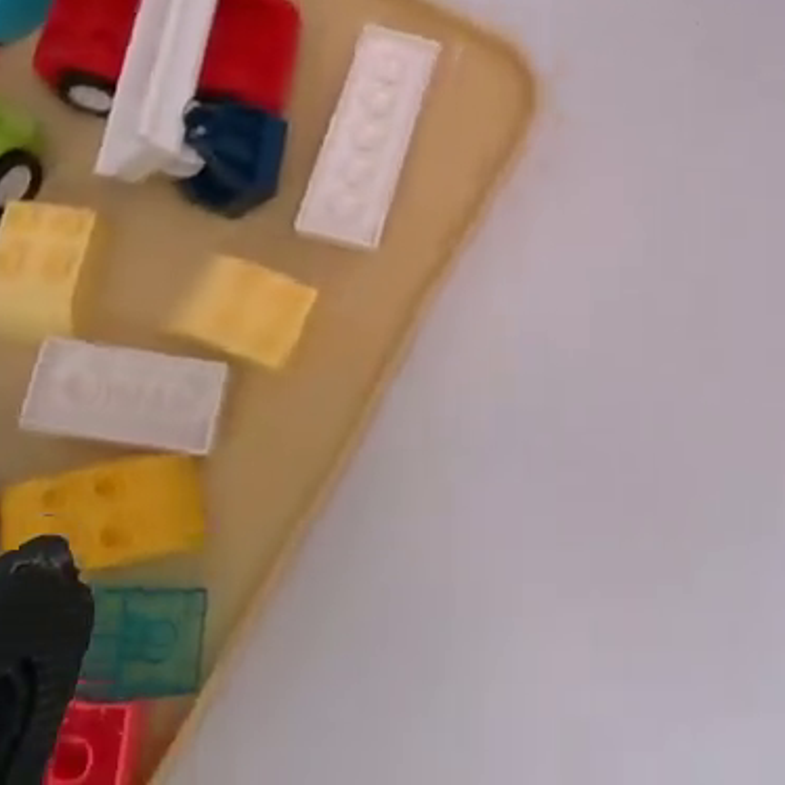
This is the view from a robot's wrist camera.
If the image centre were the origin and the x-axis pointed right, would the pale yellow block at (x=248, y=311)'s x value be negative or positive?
Negative.

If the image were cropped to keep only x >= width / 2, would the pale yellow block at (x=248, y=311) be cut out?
Yes.

